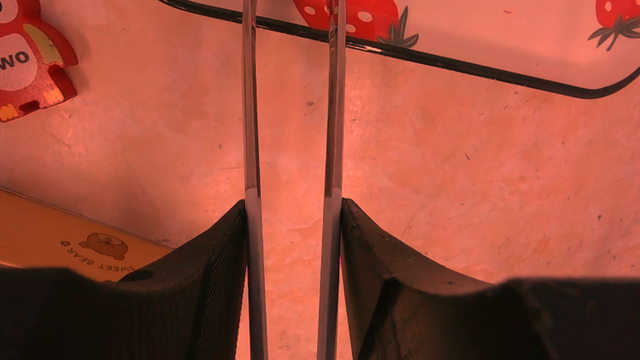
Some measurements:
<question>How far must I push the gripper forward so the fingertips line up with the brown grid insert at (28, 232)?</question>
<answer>13 millimetres</answer>
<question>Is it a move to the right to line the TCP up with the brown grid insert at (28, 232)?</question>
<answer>no</answer>
